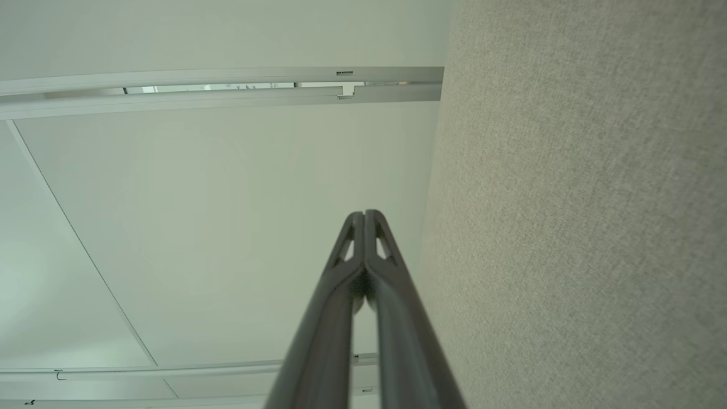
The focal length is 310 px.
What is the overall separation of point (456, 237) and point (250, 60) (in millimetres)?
462

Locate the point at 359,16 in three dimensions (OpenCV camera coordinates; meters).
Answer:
(-0.007, -0.321, 0.518)

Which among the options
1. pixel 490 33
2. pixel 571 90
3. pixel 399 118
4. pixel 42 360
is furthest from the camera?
pixel 42 360

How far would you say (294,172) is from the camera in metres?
0.636

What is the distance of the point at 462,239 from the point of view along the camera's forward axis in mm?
339

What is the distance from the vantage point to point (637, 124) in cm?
13.8

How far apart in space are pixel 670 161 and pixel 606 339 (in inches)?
3.76

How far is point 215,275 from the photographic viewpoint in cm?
75.0

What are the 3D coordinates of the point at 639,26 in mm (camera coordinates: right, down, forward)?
(122, -79, 133)

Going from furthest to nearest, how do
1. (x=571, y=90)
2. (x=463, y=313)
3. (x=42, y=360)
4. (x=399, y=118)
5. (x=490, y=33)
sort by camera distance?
(x=42, y=360)
(x=399, y=118)
(x=463, y=313)
(x=490, y=33)
(x=571, y=90)

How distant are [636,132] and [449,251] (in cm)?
26.2

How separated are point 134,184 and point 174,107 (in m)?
0.194

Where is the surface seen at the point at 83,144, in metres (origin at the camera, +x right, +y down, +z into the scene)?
(-0.554, -0.118, 0.576)

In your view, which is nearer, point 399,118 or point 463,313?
point 463,313

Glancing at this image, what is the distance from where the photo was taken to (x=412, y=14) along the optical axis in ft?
1.760

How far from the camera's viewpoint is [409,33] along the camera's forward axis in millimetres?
548

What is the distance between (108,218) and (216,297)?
30.4 cm

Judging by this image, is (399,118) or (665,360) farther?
(399,118)

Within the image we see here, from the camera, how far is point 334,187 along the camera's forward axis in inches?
26.16

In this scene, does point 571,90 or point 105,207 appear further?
point 105,207

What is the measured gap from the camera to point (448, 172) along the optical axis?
1.256 feet

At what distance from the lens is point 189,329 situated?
0.842 metres

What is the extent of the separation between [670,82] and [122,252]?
0.915 meters
